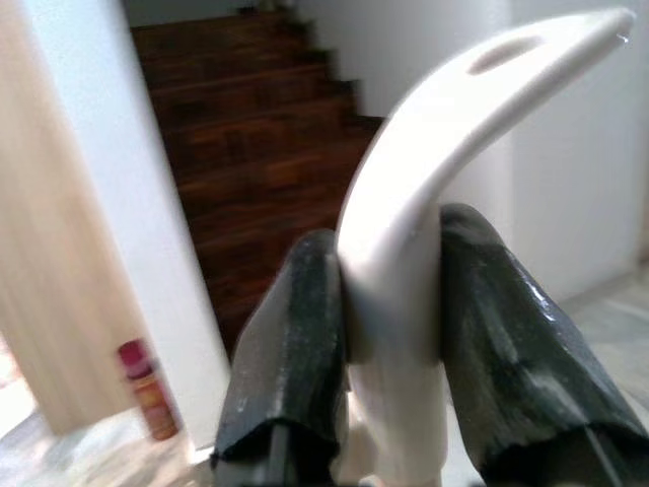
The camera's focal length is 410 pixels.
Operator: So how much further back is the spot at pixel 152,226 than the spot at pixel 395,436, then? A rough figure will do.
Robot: Close to 794 mm.
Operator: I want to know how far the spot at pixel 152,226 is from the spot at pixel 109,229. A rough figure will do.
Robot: About 85 mm, straight-line.
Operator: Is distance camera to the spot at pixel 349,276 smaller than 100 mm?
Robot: yes
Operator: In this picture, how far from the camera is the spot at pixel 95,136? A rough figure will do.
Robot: Roughly 836 mm from the viewpoint.
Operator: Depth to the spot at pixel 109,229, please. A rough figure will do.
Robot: The camera is 857 mm from the spot at pixel 109,229.
